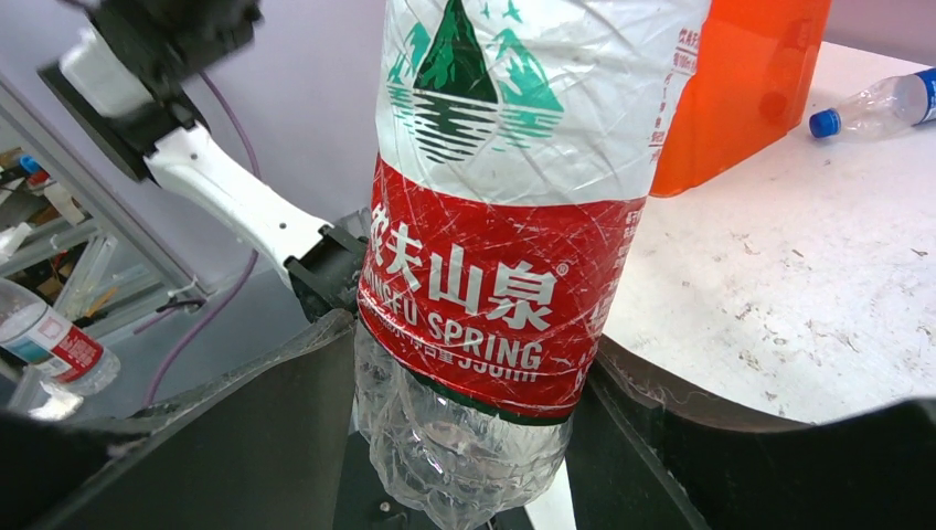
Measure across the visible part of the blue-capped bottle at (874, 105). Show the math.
Actual size ~ 5.8 cm
Opposite edges: (868, 89), (887, 136)
Apparent size = sqrt((887 - 868)**2 + (136 - 89)**2) = 51 px
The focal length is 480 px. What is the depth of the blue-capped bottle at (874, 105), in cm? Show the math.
Depth = focal length * actual size / apparent size = 480 * 5.8 / 51 = 54.6 cm
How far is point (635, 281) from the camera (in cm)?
50.6
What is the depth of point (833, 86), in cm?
63.4
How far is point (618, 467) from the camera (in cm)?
8.9
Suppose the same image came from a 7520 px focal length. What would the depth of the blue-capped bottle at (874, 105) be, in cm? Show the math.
Depth = focal length * actual size / apparent size = 7520 * 5.8 / 51 = 855.2 cm
